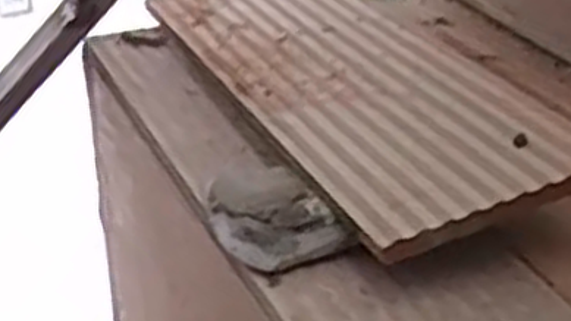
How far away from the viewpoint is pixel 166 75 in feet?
1.899

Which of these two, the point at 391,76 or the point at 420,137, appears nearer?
the point at 420,137

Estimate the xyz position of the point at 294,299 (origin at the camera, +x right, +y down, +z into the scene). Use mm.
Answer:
(3, 50, 380)

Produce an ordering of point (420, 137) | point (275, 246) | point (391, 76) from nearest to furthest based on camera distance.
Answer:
point (275, 246) < point (420, 137) < point (391, 76)

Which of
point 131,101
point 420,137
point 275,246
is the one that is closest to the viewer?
point 275,246

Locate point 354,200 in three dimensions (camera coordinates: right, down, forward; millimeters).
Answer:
(26, 15, 399)

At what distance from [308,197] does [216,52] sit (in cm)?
17.1

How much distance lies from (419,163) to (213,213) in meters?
0.085

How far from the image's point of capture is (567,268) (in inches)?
15.88

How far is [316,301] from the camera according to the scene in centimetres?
38.1

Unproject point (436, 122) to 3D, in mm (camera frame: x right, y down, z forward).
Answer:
(64, -16, 446)

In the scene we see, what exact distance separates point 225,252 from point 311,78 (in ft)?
0.408

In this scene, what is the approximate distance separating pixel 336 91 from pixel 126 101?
12.4cm

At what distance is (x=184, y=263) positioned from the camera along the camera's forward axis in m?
0.486

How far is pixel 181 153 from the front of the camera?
1.601ft

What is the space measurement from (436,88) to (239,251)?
123 millimetres

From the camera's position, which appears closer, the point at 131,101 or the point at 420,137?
the point at 420,137

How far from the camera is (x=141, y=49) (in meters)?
0.610

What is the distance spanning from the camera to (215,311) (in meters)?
0.444

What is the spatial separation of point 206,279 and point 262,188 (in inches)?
1.84

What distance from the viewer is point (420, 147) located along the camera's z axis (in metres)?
0.435

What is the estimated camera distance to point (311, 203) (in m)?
0.416
